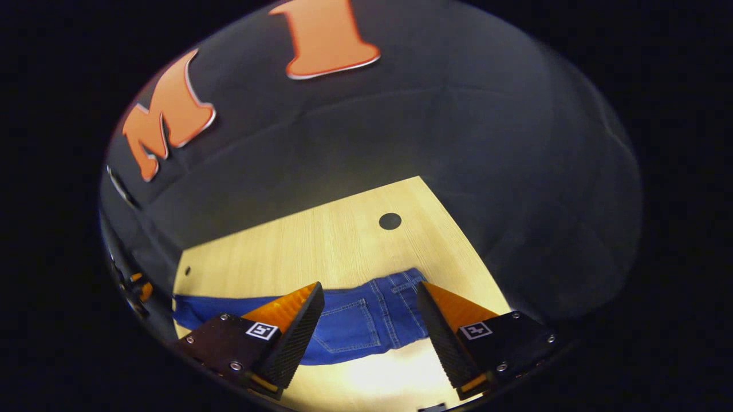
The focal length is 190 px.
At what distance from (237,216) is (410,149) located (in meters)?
0.502

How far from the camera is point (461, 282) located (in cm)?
29.6

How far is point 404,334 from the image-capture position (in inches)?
9.49

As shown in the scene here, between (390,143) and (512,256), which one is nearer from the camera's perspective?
(390,143)

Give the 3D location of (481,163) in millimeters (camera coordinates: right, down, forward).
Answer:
(310, -146, 416)

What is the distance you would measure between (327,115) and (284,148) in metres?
0.114

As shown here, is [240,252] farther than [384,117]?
Yes

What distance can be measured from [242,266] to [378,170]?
19.73 inches

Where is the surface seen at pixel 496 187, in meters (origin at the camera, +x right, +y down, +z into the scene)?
(0.389, -0.078, 0.455)

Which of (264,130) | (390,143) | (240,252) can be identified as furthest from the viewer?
(240,252)

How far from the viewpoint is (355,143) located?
13.93 inches

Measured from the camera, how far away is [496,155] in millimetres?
392

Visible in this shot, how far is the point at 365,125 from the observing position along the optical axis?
32.4 centimetres

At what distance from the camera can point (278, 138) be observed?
0.304 metres

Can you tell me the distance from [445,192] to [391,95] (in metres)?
0.340

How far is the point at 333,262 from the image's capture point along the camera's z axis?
396 mm

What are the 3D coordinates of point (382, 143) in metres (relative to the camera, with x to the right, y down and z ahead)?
(0.032, -0.161, 0.364)

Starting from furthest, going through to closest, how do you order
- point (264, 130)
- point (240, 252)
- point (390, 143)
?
point (240, 252), point (390, 143), point (264, 130)

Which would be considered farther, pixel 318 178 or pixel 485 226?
pixel 485 226

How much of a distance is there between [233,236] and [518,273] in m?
1.077

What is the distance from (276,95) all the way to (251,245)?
48.4 centimetres

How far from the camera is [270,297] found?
35.0 centimetres

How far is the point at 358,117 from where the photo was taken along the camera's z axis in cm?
30.8
